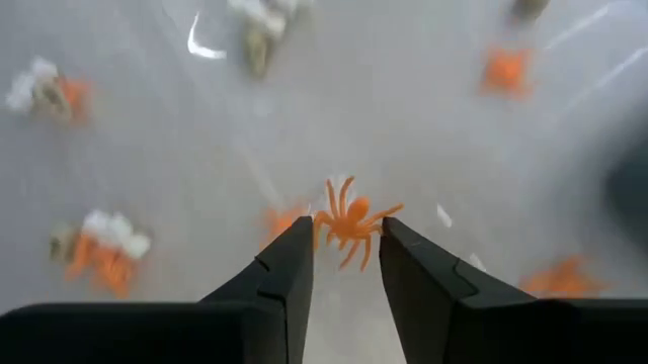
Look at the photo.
<question>depth from camera for pixel column 301, row 305
Roughly is fine.</question>
<answer>I'd estimate 8 centimeters.</answer>
<question>Report the depth value at pixel column 383, row 155. Roughly is fine.</question>
<answer>Roughly 18 centimeters.</answer>
<question>Find the real distance, not the image one, between pixel column 301, row 305 and pixel column 414, row 293. Roughly is fine.</question>
<answer>It comes to 3 centimeters.</answer>
<question>Are the camera and pixel column 414, row 293 more than 4.2 centimeters apart?</question>
<answer>yep</answer>
<question>Depth to pixel column 271, row 28, please. Roughly is fine.</question>
<answer>It's 19 centimeters away.</answer>
<question>Find how much deeper pixel column 405, row 59 is than pixel column 438, row 284 in this image. Roughly is fine.</question>
<answer>by 12 centimeters</answer>
<question>Estimate the distance between the camera and pixel column 149, row 130. Roughly is fine.</question>
<answer>About 20 centimeters from the camera.</answer>
<question>how far pixel column 271, row 28 from pixel column 438, row 284
Roughly is fine.</question>
<answer>Roughly 17 centimeters in a straight line.</answer>
